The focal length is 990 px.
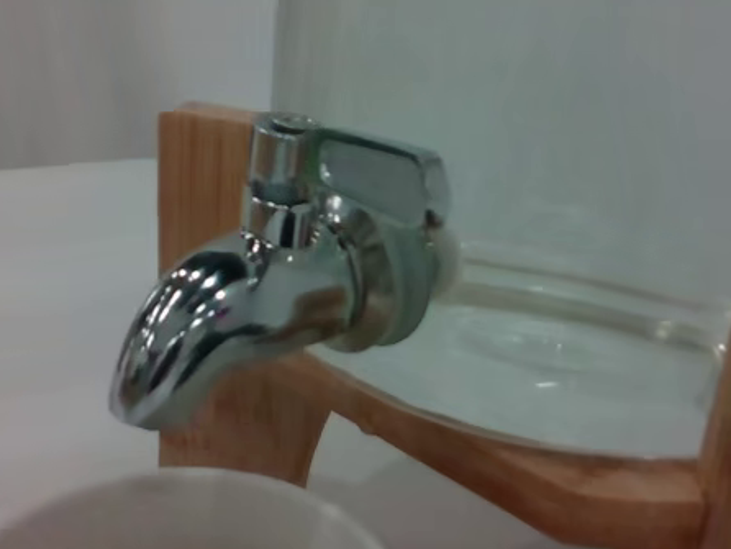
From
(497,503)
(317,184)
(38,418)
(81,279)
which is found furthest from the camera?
(81,279)

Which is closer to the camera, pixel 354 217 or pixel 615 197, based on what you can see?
pixel 354 217

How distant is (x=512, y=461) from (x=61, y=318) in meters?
0.353

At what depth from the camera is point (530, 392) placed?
0.706ft

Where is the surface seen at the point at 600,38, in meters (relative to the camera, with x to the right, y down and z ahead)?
(0.056, -0.056, 0.236)

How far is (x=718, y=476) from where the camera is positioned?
7.48 inches

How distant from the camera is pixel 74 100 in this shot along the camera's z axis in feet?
2.921

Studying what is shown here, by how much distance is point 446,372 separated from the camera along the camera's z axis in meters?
0.216

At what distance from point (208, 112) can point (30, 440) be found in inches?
7.15

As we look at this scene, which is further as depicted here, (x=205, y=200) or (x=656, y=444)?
(x=205, y=200)

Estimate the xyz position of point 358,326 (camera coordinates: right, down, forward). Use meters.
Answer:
(-0.002, 0.011, 0.204)

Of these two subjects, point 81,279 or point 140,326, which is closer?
point 140,326

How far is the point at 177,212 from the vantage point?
28.1 centimetres

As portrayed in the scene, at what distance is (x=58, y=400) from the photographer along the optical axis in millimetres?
427

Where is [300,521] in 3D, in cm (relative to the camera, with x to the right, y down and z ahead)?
(-1.4, 5.2, 20.7)

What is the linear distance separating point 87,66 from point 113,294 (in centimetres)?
38.1

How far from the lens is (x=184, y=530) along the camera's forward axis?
0.209 meters

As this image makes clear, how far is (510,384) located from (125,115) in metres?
0.662

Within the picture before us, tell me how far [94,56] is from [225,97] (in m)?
0.200

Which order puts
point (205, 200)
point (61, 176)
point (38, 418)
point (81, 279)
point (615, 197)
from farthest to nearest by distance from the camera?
point (61, 176), point (81, 279), point (38, 418), point (205, 200), point (615, 197)

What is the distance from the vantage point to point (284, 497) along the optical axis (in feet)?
0.682

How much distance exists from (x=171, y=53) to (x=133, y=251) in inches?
8.12

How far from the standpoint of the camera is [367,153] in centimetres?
16.6
